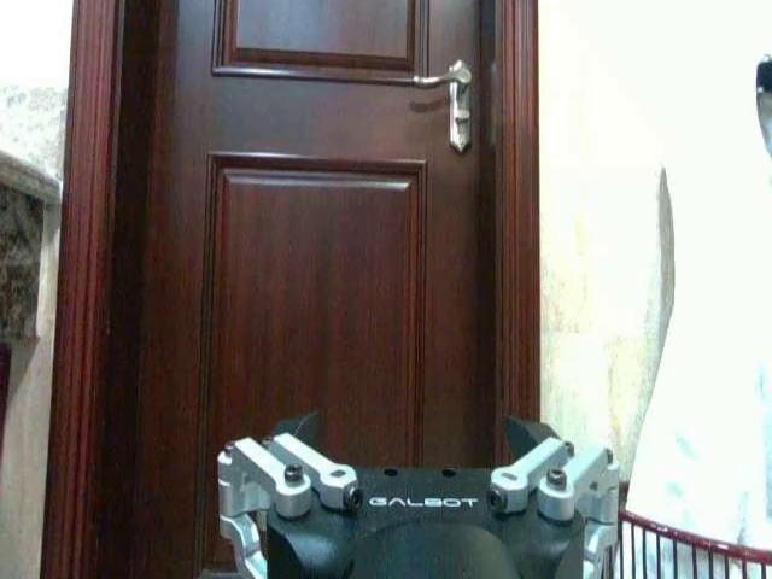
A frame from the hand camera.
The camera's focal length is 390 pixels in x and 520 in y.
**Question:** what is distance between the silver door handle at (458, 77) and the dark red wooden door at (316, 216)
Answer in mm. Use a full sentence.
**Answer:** Between the silver door handle at (458, 77) and the dark red wooden door at (316, 216), the distance is 361mm.

